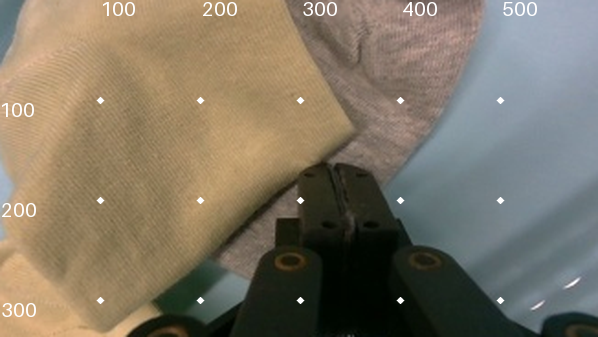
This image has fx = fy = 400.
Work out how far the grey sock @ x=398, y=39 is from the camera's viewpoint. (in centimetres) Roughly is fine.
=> 10 cm.
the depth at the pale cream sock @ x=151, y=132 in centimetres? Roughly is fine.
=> 9 cm.
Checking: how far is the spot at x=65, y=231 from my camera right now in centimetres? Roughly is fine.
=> 8 cm.
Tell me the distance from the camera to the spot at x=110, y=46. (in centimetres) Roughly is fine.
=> 9 cm.
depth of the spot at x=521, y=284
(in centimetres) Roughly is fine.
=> 10 cm.
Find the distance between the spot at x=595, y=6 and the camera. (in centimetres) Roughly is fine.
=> 9 cm.
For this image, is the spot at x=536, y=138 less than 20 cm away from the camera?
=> Yes.
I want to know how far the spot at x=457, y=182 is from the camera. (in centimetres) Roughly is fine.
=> 11 cm.
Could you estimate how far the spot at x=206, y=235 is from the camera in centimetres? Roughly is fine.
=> 9 cm.
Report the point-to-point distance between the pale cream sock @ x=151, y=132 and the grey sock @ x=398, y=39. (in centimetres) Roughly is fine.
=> 6 cm.
